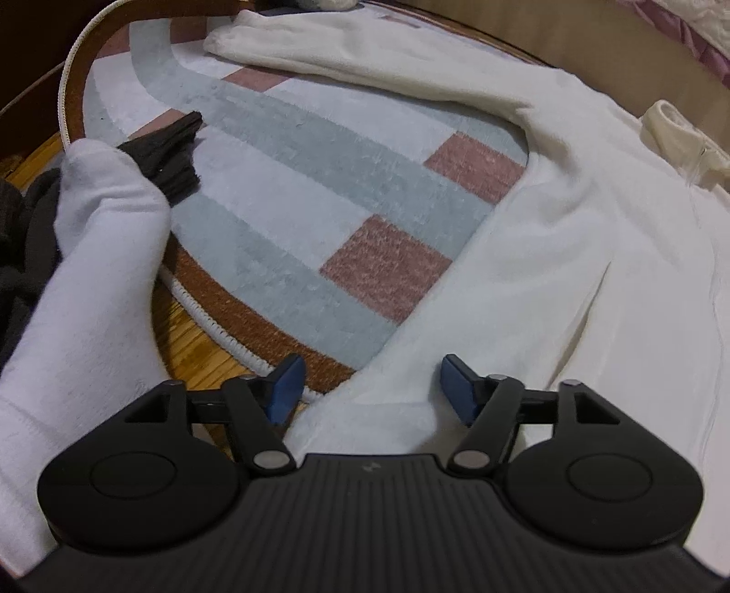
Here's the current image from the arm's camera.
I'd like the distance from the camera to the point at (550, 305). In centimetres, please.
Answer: Its depth is about 18.8 centimetres.
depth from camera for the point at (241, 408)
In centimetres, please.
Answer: Roughly 8.1 centimetres from the viewpoint.
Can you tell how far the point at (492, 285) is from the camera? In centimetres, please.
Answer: Its depth is about 19.2 centimetres.
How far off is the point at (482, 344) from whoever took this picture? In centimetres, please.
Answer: Looks like 17.2 centimetres.
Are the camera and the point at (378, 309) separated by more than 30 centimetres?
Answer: no
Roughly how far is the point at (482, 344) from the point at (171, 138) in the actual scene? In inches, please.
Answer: Just about 10.2 inches.
